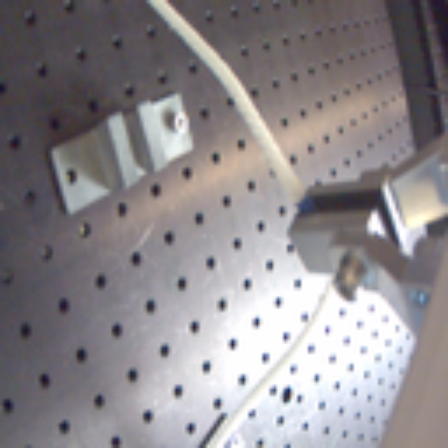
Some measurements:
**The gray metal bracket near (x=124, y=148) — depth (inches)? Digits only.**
7.3

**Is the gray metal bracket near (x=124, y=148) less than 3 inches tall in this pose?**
yes

